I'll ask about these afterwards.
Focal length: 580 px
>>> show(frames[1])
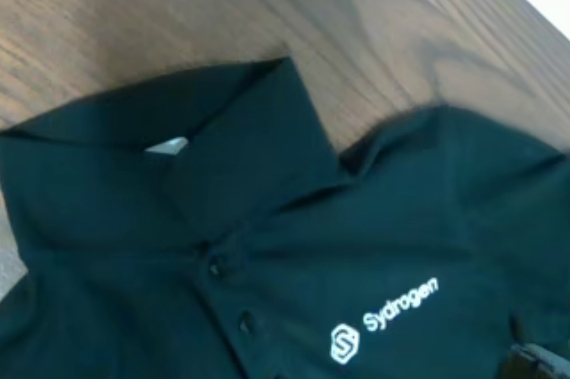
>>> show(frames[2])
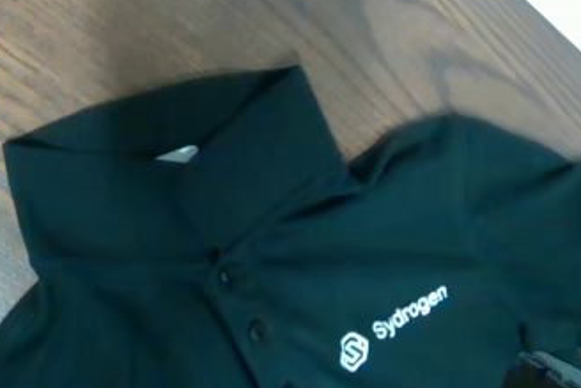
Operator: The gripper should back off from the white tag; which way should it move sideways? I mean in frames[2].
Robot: right
